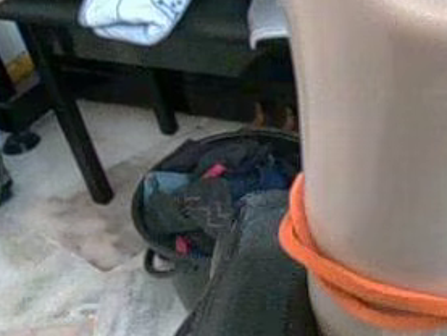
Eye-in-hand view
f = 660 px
Say which is nearer to the lens: the surface at (42,0) or the surface at (55,202).
surface at (42,0)
Compare the depth of the surface at (144,325) and the surface at (195,173); which is closer to the camera?
surface at (195,173)
Estimate depth: the surface at (207,212). [cm] Just the number.
91.9
How far is the surface at (44,42) from me, looking through this camera? [cm] Just the number.
119.2
